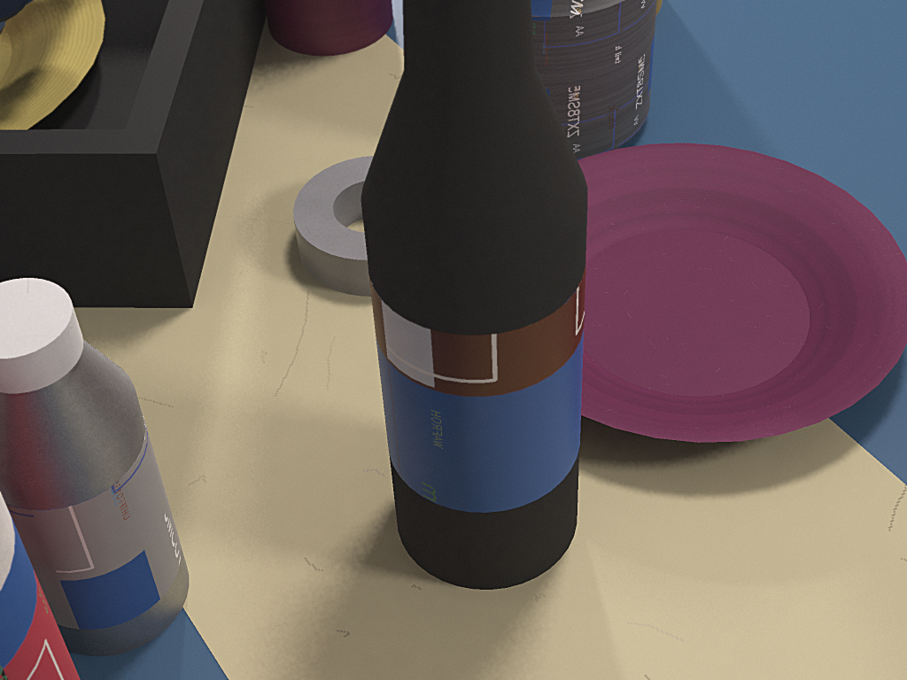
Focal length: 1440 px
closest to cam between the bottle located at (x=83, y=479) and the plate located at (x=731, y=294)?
The bottle
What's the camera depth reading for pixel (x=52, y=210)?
52.2 cm
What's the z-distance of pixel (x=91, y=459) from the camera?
38.8 cm
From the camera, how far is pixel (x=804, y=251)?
55.1 cm
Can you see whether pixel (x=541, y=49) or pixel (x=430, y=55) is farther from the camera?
Pixel (x=541, y=49)
